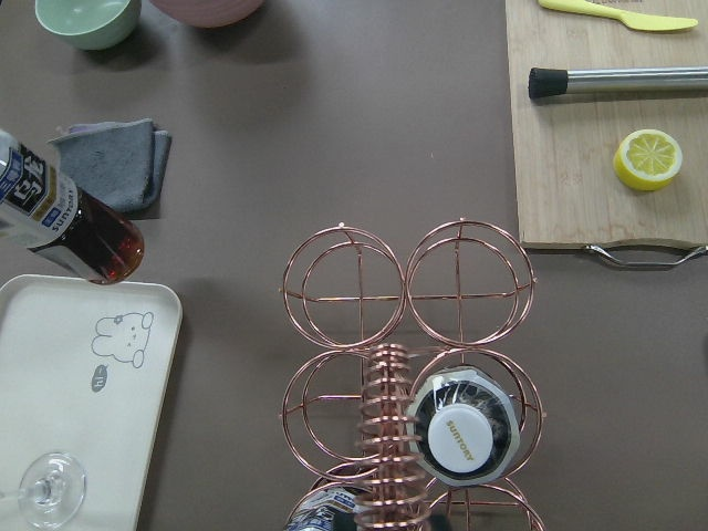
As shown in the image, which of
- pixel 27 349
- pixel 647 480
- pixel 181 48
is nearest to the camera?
pixel 647 480

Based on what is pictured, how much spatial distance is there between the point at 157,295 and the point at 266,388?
0.160m

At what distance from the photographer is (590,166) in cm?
53.7

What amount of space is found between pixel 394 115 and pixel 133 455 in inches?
18.00

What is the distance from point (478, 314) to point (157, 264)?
1.149ft

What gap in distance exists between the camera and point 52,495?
49.4 centimetres

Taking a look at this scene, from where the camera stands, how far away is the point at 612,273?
50.9cm

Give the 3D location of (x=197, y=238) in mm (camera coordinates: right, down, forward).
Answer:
(-176, -34, 576)

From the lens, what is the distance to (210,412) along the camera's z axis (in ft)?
1.675

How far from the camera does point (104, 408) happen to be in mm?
523

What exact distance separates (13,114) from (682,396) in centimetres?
83.2

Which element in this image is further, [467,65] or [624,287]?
[467,65]

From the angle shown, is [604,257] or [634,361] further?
[604,257]

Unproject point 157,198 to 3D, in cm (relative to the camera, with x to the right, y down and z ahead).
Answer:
(-22.9, -8.2, 60.0)

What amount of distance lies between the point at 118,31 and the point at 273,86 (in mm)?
216

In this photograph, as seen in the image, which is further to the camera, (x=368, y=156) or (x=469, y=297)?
(x=368, y=156)

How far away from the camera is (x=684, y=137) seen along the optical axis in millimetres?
538

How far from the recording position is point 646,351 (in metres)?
0.481

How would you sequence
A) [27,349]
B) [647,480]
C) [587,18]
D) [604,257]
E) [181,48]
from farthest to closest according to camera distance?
[181,48], [587,18], [27,349], [604,257], [647,480]

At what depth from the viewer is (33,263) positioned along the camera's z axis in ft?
1.935

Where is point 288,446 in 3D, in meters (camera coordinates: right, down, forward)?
(-0.063, 0.170, 0.491)

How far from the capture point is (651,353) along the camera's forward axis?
1.575 feet

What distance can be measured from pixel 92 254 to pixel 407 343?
0.975 ft
